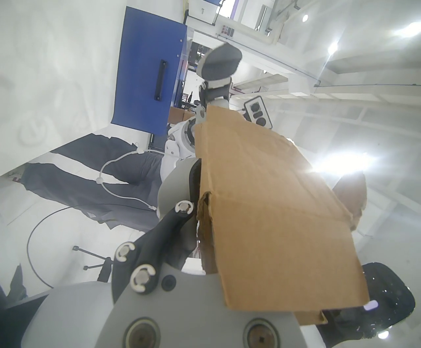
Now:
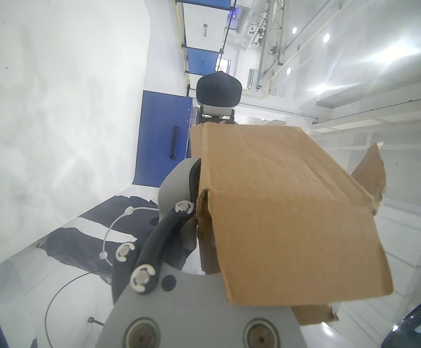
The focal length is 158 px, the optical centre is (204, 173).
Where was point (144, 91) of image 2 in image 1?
[127, 8]
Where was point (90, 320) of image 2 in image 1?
[74, 248]
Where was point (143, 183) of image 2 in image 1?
[124, 124]
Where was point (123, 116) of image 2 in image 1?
[99, 37]
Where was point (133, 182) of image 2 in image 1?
[112, 121]
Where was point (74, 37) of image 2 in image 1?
out of view
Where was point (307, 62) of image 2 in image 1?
[326, 13]
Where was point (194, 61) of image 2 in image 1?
out of view
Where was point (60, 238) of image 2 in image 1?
[37, 173]
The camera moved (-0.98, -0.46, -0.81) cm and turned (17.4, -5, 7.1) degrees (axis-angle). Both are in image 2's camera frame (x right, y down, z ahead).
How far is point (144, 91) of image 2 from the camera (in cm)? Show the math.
In image 1: (127, 8)
Lens distortion: too large to triangulate
Estimated depth ≈ 62.2 cm
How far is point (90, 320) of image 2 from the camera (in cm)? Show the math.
In image 1: (74, 248)
Lens distortion: too large to triangulate
Estimated depth ≈ 146.2 cm
